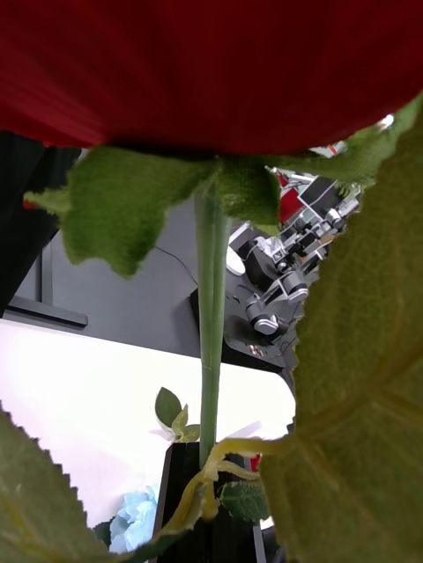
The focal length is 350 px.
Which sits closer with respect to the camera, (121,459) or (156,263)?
(121,459)

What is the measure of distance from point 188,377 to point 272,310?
75.18 inches

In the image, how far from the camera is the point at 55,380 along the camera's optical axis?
0.480m

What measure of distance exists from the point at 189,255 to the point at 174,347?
125.1 cm

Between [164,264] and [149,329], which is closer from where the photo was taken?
[149,329]

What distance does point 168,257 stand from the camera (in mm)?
2805

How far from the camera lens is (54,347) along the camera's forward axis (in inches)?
20.25

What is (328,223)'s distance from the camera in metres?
2.385

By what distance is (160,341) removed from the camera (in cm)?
201.1

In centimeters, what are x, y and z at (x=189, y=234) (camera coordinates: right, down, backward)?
(-20.7, -47.5, -347.7)

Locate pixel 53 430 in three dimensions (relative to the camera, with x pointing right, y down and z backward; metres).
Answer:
(-0.197, 0.189, -0.432)

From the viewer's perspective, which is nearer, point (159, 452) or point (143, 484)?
point (143, 484)

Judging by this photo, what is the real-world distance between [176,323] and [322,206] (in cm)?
203.5

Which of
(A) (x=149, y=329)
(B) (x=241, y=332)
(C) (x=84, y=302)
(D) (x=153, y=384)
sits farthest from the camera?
(B) (x=241, y=332)

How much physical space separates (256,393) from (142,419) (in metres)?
0.376

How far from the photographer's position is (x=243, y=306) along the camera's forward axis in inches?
107.27

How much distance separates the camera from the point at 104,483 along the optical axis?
1.426ft

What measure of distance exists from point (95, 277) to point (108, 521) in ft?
5.485

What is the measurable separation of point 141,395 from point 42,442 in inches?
7.33

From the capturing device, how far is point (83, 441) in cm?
45.2

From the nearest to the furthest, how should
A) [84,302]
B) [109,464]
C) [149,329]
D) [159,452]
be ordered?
[109,464] < [159,452] < [84,302] < [149,329]

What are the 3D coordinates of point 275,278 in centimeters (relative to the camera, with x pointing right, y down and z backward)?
(74.3, -3.7, -392.0)

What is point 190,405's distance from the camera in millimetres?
647
